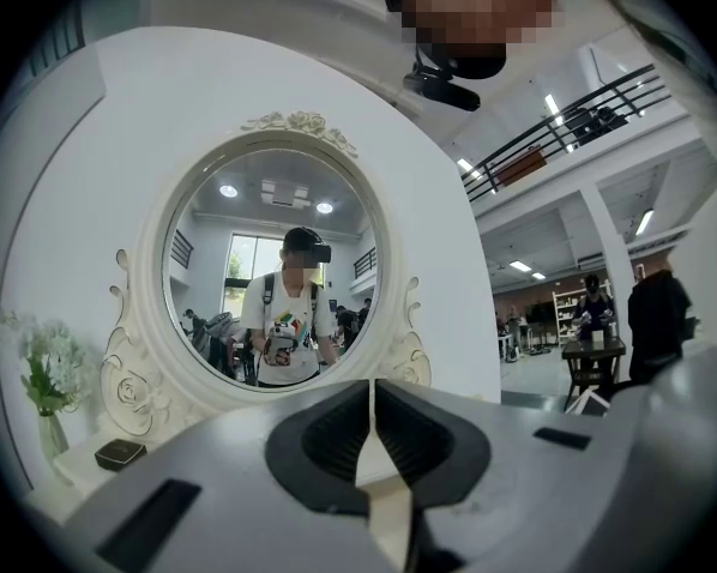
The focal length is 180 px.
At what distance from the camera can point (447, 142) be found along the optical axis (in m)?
3.283

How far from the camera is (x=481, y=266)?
75.0cm

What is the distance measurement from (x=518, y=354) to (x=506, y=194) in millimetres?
5275

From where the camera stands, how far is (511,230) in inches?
94.96

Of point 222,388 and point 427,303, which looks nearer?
point 222,388

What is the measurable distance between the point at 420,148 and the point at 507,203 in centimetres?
238.9

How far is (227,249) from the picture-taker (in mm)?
304

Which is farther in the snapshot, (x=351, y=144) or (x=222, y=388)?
(x=351, y=144)

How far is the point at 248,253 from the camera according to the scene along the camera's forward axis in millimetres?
326

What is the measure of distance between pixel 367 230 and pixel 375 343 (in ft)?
0.906

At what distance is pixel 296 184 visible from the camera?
1.337 ft

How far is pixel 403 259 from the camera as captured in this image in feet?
1.372

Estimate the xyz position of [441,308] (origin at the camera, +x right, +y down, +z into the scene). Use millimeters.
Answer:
(240, 64, 488)

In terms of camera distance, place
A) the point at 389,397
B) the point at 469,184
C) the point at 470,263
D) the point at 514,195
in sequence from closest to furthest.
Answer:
the point at 389,397, the point at 470,263, the point at 514,195, the point at 469,184

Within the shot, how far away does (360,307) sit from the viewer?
0.382 metres

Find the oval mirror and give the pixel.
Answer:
(271,281)

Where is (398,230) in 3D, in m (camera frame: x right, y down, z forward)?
(0.100, -0.140, 0.435)

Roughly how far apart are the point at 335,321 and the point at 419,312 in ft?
0.681
